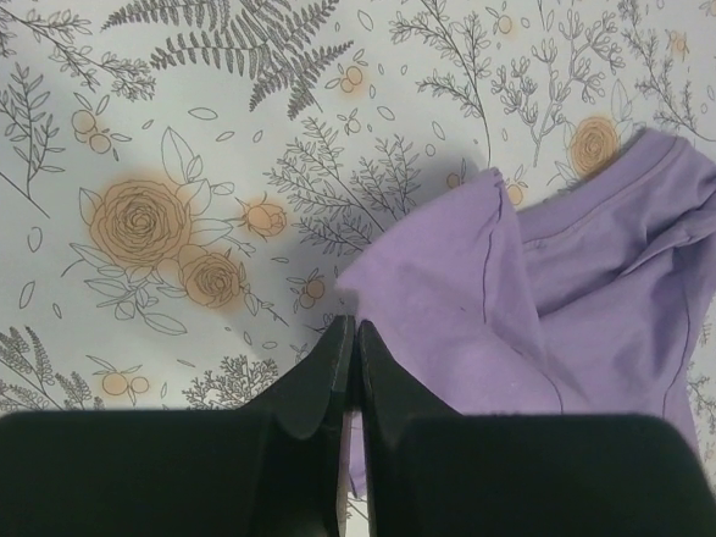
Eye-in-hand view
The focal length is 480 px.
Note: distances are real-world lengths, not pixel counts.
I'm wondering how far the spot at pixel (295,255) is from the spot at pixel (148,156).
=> 8.2 centimetres
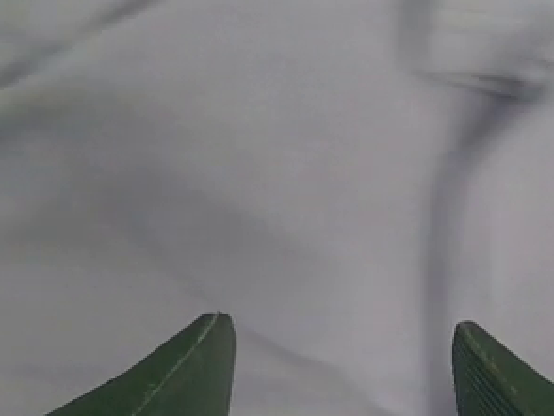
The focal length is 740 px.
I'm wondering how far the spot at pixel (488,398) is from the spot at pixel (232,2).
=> 15.8 centimetres
